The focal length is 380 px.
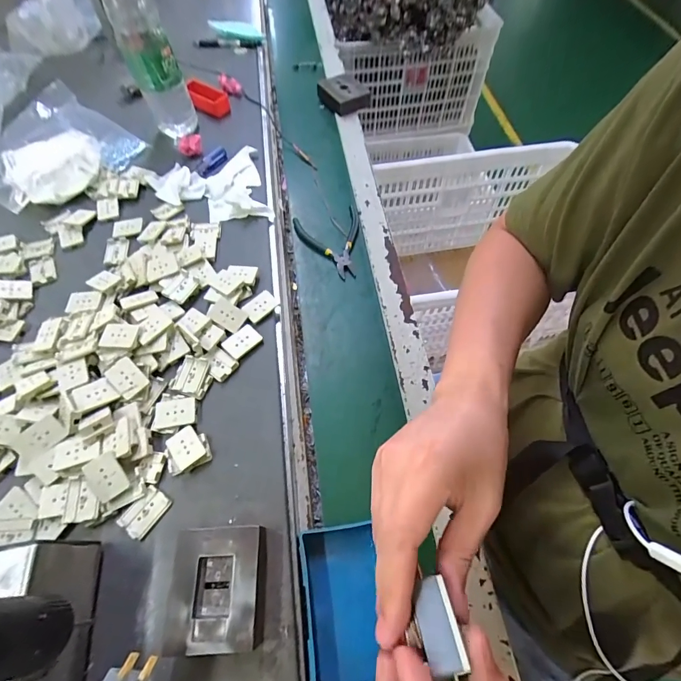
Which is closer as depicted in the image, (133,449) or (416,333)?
(133,449)

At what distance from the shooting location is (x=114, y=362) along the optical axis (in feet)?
1.246

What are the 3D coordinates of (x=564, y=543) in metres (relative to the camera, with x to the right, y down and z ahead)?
(0.192, 0.174, 0.323)

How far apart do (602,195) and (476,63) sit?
1.332 metres

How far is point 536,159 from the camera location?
867mm

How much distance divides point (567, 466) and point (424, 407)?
0.138m

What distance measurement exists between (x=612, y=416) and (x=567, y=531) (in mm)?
114

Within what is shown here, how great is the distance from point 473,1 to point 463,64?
7.85 inches

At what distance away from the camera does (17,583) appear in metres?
0.242

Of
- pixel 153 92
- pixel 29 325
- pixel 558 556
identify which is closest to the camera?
pixel 558 556

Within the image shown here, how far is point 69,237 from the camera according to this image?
478 millimetres

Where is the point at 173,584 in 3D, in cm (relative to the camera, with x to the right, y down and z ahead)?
(-12.7, 18.6, 28.8)

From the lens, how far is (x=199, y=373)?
38.8cm

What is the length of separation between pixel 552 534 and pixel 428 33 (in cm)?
129.0

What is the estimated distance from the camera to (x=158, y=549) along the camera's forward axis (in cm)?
31.9

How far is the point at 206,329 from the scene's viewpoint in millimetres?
406

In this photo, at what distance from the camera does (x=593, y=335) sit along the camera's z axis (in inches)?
10.73

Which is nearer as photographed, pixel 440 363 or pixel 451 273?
pixel 440 363

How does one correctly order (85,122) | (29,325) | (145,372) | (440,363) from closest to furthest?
(145,372) < (29,325) < (85,122) < (440,363)

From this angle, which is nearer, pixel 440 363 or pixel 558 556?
pixel 558 556

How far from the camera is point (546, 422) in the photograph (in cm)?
35.1

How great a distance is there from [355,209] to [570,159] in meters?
0.296

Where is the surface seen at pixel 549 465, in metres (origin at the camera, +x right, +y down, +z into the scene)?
(0.180, 0.108, 0.325)
